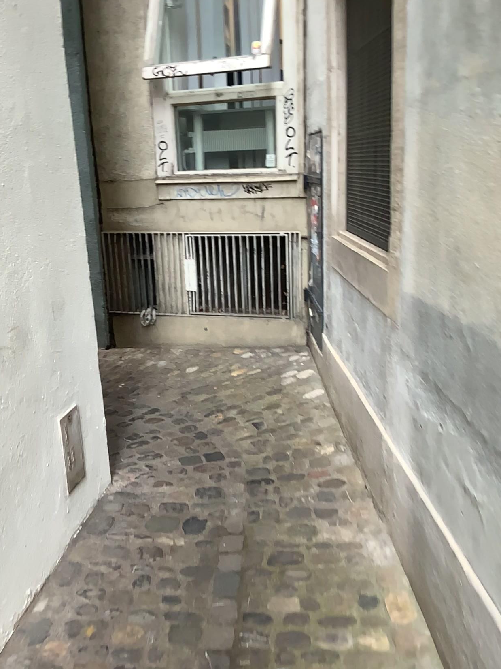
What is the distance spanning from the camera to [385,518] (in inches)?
93.8

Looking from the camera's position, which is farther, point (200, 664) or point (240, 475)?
point (240, 475)

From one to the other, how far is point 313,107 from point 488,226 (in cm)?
281

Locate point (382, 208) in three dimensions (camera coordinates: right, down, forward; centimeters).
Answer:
(53, -50, 257)

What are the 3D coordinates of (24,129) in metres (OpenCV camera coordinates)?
(-0.73, -0.66, 2.05)

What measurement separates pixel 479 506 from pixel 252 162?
3635mm

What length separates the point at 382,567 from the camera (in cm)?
221

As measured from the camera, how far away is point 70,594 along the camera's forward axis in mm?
2130

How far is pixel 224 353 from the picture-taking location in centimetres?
449

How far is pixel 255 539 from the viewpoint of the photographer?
241cm

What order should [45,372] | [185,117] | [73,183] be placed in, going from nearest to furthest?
[45,372] < [73,183] < [185,117]

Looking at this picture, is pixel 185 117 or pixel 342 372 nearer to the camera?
pixel 342 372

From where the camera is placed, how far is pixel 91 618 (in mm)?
2026

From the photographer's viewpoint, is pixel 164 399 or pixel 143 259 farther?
pixel 143 259

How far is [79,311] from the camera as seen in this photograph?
8.20 feet

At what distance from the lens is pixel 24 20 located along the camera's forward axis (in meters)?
2.05

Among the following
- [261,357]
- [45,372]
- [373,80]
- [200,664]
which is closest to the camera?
[200,664]

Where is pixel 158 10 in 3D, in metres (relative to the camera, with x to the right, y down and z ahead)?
(-0.60, -2.11, 4.17)

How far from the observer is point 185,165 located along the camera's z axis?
4.74m

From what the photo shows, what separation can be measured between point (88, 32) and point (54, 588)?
3.76 meters

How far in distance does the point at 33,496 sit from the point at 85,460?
0.44m

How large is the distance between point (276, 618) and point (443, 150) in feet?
4.77

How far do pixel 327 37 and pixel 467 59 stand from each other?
2.04 m
